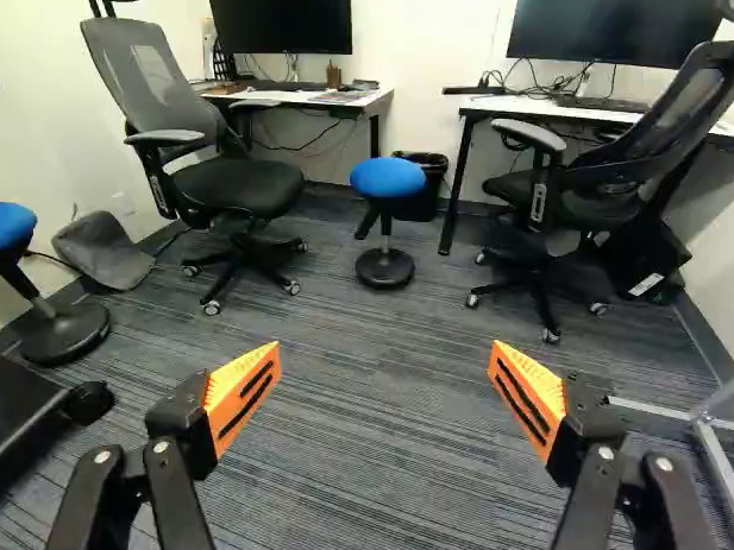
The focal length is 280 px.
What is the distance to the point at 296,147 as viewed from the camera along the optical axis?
2.253m

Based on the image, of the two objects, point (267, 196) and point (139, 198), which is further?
point (139, 198)

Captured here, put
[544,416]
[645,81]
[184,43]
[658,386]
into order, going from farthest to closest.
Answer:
[184,43]
[645,81]
[658,386]
[544,416]

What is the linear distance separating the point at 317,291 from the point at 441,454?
3.042 ft

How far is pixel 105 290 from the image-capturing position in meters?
1.500

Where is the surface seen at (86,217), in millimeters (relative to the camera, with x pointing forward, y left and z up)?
(1407, 1359, 276)

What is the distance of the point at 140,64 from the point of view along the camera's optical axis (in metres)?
1.065

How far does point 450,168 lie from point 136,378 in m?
2.068

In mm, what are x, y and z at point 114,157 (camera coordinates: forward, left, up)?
(1547, 1333, 623)

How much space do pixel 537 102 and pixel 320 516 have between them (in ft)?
6.195

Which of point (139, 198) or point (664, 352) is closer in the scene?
point (664, 352)

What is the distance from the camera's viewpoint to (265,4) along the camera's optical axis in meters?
1.522

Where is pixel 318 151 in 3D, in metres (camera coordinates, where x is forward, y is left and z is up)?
(2.219, 0.371, 0.944)

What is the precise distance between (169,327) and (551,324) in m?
1.706

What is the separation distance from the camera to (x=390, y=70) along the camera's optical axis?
1.777 meters

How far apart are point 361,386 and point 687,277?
1666 mm

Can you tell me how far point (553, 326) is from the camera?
119.1 centimetres

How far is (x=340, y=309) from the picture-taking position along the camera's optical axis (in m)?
1.380

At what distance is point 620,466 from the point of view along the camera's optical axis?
92 mm

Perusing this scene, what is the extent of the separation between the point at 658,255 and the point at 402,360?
1.361 meters

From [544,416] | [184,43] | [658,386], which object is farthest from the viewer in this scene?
[184,43]

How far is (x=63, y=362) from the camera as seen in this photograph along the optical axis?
114.5cm

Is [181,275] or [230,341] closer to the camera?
[230,341]
